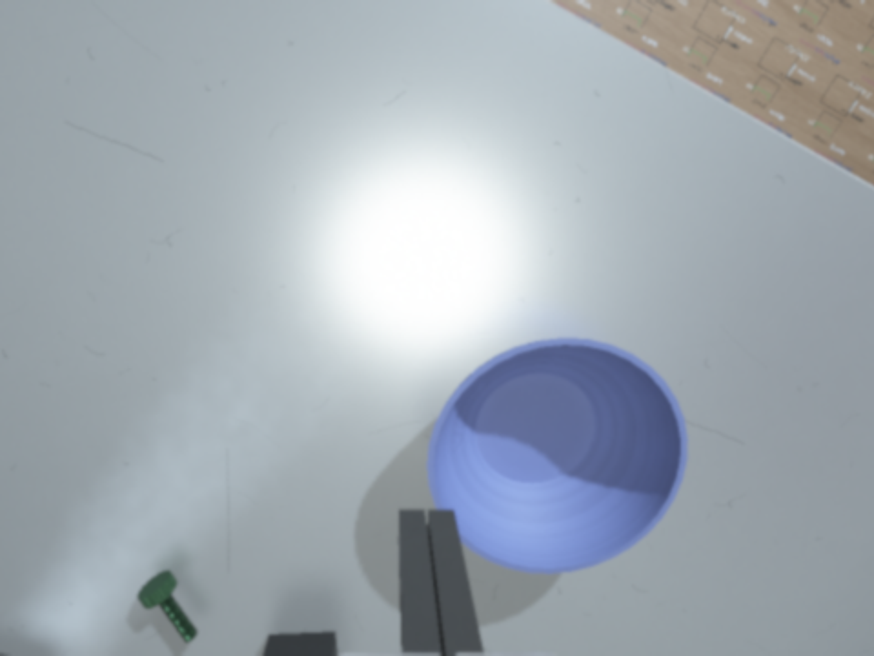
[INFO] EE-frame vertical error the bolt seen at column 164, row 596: down by 4.8 inches
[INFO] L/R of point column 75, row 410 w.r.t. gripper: left
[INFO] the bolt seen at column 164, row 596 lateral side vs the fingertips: left
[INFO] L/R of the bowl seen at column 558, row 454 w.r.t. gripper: right
